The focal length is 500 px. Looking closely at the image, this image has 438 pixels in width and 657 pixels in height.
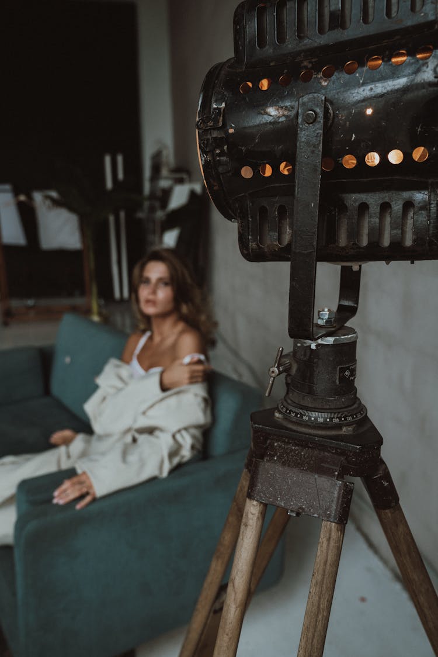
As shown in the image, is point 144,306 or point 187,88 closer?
point 144,306

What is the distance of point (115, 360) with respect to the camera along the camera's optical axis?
2027 millimetres

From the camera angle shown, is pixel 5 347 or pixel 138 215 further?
pixel 138 215

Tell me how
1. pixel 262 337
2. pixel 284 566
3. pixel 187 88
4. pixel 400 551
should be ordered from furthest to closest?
pixel 187 88 → pixel 262 337 → pixel 284 566 → pixel 400 551

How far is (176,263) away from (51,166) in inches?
191

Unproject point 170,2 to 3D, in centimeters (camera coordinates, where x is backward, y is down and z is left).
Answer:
(-583, -376, 56)

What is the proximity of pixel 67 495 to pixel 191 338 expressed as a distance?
65 cm

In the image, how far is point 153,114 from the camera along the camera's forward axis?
6289 millimetres

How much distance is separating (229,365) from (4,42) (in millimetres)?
4655

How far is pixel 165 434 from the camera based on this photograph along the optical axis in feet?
4.95

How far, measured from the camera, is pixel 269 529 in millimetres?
967

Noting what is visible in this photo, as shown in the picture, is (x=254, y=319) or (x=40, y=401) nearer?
(x=40, y=401)

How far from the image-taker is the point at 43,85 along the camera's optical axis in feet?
19.4

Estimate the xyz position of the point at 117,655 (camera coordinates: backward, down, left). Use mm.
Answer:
(-1424, 922, 287)

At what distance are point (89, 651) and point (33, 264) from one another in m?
5.65

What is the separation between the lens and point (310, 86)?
0.61 meters

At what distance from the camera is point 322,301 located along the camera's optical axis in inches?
87.7

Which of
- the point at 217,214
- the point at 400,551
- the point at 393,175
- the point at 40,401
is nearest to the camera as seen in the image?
the point at 393,175

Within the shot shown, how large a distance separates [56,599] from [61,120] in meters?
5.94

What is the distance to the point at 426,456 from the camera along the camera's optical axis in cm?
158

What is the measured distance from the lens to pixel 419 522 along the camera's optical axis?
1628 mm

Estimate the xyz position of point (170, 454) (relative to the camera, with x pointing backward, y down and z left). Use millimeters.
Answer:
(-1479, 369, 141)

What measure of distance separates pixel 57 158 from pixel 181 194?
2.15 metres
